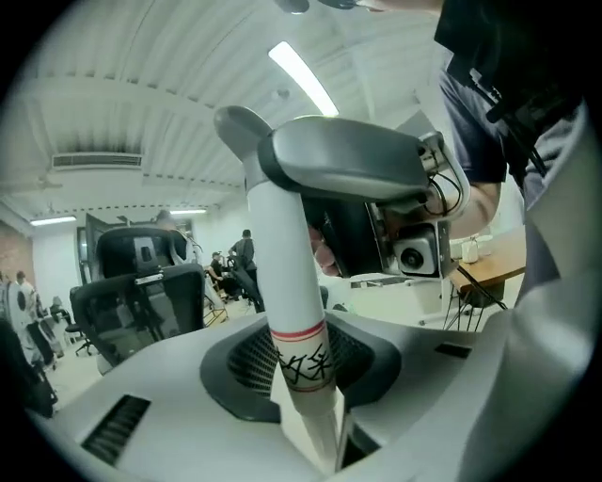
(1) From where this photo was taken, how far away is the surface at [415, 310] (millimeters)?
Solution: About 1232 mm
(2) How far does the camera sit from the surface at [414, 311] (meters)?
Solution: About 1.225 m
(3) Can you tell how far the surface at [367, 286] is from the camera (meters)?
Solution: About 2.206 m
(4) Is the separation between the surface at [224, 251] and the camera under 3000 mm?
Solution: No
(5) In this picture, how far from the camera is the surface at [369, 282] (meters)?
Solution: About 2.201 m
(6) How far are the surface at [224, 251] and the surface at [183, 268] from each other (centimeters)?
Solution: About 443.4 cm
